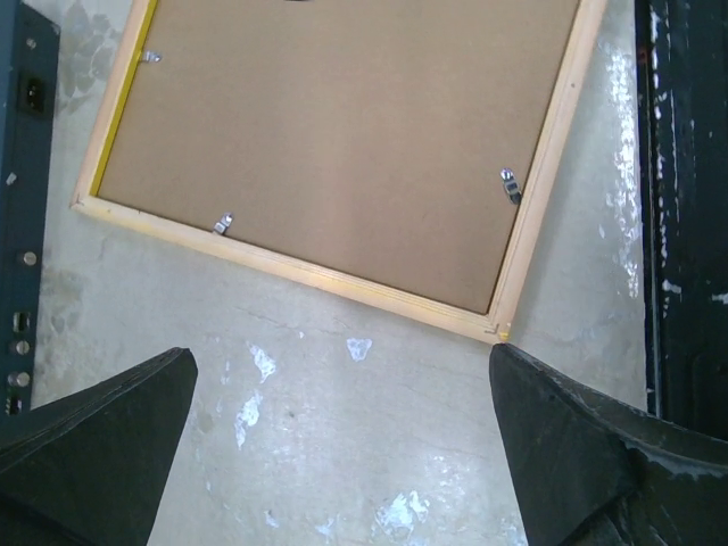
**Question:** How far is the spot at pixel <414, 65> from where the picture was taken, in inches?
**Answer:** 13.6 inches.

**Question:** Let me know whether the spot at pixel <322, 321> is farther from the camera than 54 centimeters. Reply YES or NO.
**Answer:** NO.

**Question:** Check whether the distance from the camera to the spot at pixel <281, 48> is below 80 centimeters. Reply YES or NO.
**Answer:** YES.

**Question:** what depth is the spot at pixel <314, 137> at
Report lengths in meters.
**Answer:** 0.355 meters.

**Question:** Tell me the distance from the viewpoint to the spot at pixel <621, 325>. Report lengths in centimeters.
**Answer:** 29.8 centimeters.

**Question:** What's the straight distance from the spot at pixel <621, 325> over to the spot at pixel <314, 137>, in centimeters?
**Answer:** 24.1 centimeters.

